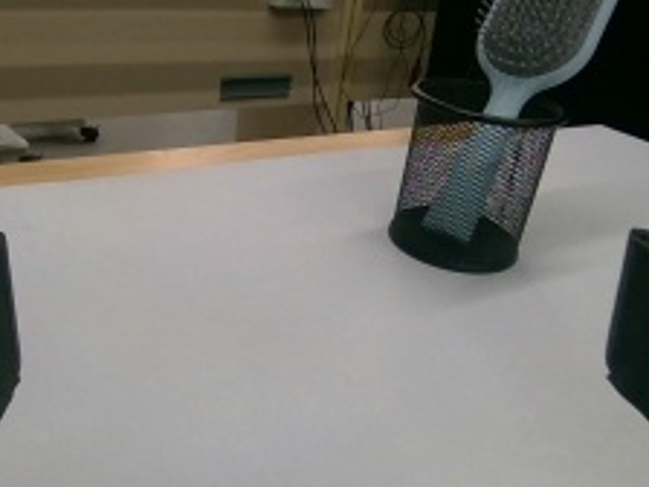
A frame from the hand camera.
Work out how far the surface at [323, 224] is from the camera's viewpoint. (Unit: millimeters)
426 millimeters

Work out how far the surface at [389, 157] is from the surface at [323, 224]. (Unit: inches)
6.5 inches

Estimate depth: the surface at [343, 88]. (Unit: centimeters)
182.5 centimeters

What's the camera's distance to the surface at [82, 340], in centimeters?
28.2 centimeters

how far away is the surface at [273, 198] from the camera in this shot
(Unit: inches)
17.9 inches

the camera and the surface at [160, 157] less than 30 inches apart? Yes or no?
yes

